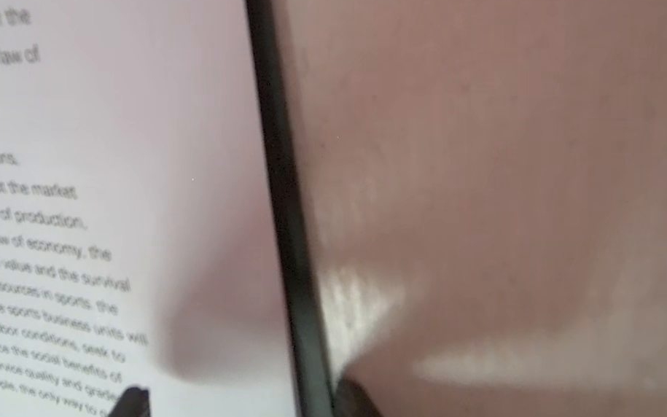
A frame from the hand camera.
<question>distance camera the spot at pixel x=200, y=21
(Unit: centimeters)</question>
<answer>It's 7 centimeters away.</answer>
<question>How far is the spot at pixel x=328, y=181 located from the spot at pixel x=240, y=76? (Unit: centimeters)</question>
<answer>I'd say 2 centimeters.</answer>
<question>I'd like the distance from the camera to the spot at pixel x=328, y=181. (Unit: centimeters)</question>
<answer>Around 8 centimeters.</answer>
